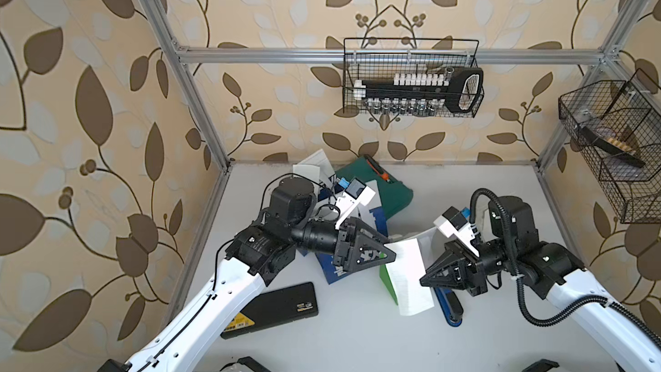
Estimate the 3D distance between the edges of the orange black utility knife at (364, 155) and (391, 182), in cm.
13.0
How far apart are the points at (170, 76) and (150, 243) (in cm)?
47.0
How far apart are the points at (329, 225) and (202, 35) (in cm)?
70.6
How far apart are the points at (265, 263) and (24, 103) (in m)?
0.481
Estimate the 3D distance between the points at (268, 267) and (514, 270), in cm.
38.6
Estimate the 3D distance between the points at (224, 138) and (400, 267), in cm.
87.1
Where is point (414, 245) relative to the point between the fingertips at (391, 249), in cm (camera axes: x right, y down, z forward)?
4.1, -0.7, -0.1
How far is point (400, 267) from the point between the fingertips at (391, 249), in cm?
4.2
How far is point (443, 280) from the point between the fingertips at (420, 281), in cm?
4.4
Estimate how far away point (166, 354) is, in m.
0.407
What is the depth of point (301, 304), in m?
0.871
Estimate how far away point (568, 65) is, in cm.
97.1
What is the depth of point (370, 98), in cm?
87.2
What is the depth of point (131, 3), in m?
0.797
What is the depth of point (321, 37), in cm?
91.3
